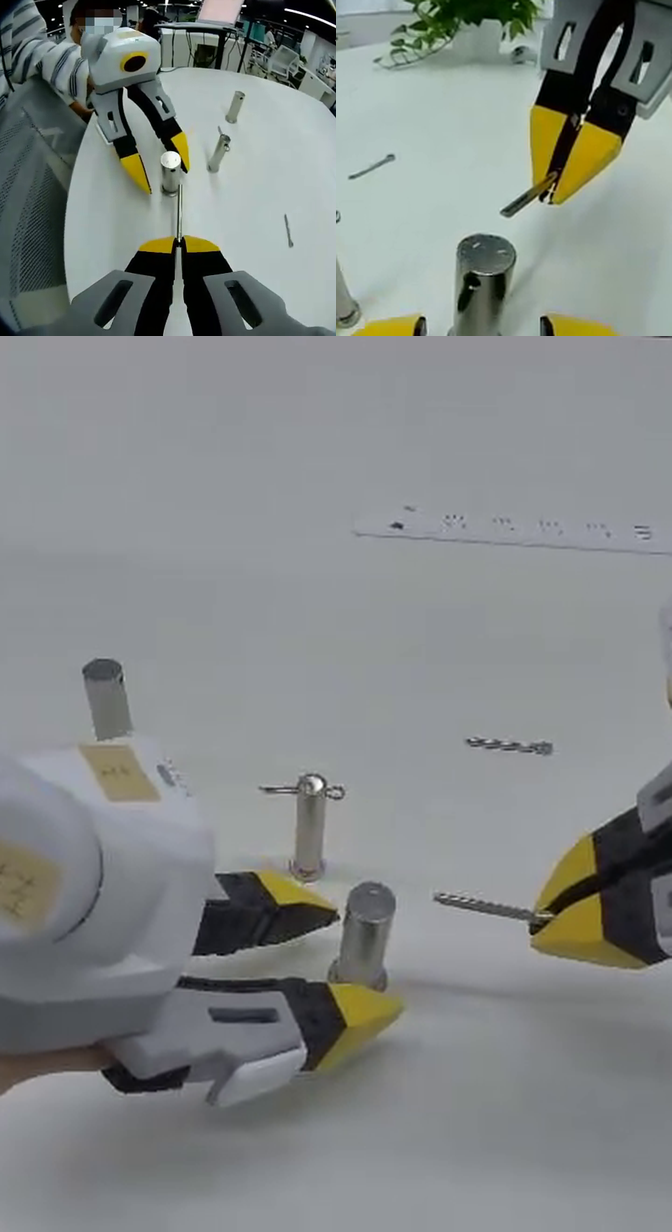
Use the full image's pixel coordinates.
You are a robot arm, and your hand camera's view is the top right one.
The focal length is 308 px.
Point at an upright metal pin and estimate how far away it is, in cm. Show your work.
Pixel: (481, 299)
Endpoints: (455, 297), (503, 304)
Size in pixels = √((503 − 455)² + (304 − 297)²) = 49 px
True size ≈ 1.6 cm
Depth = focal length × true size ÷ size in pixels = 308 × 1.6 ÷ 49 = 10.1 cm
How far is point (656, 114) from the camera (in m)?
0.547
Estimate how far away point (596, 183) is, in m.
0.274
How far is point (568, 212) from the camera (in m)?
0.231
